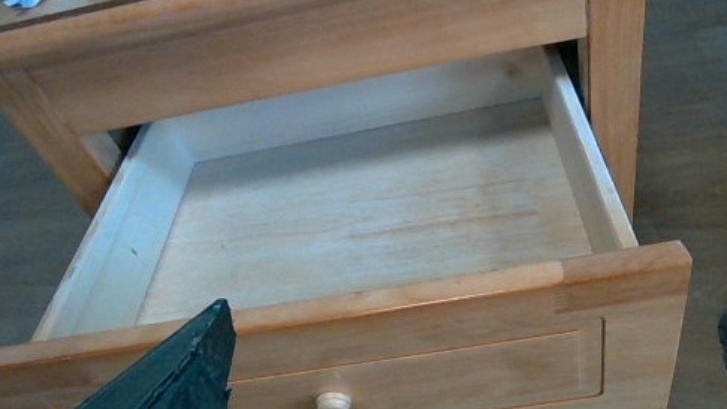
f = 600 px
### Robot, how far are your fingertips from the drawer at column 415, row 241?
0.341 m.

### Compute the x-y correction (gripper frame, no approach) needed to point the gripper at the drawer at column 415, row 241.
0.011 m left / 0.190 m down.

